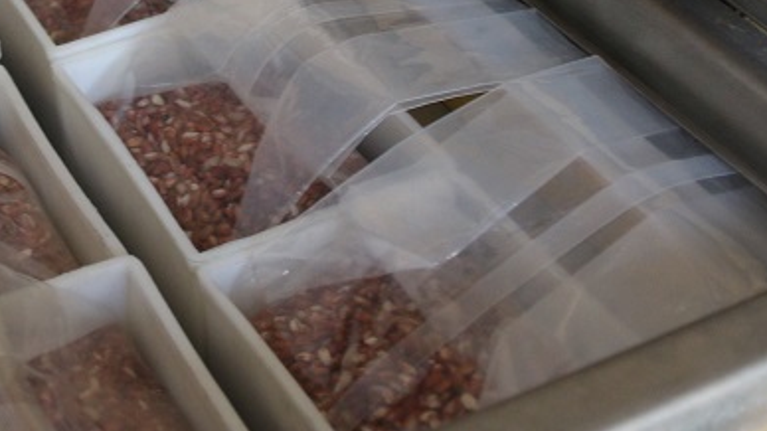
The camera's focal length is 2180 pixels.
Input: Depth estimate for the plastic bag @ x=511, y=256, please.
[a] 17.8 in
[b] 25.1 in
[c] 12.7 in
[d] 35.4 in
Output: [d] 35.4 in
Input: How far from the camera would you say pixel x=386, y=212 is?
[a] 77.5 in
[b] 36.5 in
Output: [b] 36.5 in
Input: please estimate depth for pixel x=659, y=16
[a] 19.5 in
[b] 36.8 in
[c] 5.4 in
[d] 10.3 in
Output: [b] 36.8 in
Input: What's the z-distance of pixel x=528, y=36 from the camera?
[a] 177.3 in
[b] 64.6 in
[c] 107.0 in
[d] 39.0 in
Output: [d] 39.0 in
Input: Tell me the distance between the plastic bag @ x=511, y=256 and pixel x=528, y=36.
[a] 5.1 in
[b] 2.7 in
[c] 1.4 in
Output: [a] 5.1 in
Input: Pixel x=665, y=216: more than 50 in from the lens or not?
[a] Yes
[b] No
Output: [b] No
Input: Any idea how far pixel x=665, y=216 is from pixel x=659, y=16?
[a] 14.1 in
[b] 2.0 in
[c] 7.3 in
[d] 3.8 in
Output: [d] 3.8 in
